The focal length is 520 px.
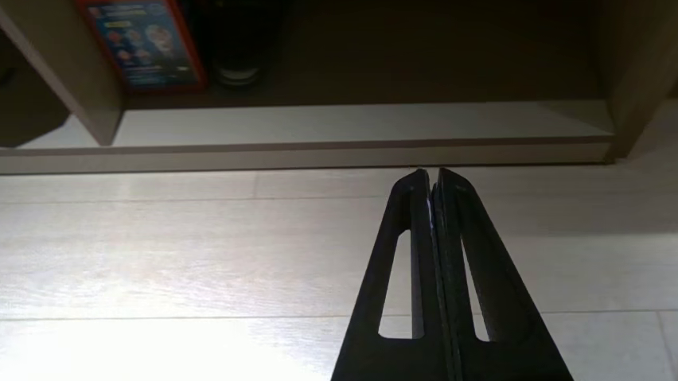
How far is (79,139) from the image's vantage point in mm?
841

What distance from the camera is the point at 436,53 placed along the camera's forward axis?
0.863 m

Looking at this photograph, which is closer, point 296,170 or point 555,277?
point 555,277

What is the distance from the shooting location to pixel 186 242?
813 millimetres

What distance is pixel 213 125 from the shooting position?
830 mm

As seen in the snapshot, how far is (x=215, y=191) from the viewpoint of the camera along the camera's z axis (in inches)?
33.70

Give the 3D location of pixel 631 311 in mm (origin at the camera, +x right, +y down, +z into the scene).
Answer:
(406, 168, 682)

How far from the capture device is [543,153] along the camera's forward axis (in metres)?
0.789

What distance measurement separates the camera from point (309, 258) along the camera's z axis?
77.8cm

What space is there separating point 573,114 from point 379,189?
319 millimetres

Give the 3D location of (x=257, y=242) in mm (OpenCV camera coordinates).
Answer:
(-121, 78, 800)

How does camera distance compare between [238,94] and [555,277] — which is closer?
[555,277]

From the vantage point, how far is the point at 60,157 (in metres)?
0.859

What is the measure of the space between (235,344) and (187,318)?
0.269 feet

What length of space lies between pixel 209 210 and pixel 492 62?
51.3cm

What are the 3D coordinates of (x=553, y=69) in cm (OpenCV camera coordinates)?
(34.8, -19.6, 82.1)

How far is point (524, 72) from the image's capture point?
2.701 feet

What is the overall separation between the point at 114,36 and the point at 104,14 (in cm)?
3.6

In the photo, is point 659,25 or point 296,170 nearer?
point 659,25

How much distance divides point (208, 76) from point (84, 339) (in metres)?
0.429

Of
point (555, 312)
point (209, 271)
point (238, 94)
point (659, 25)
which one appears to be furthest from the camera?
point (238, 94)

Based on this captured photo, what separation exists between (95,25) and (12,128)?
24.0 cm

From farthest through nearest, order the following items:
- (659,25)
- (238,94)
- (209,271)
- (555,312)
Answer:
(238,94) > (209,271) > (555,312) > (659,25)
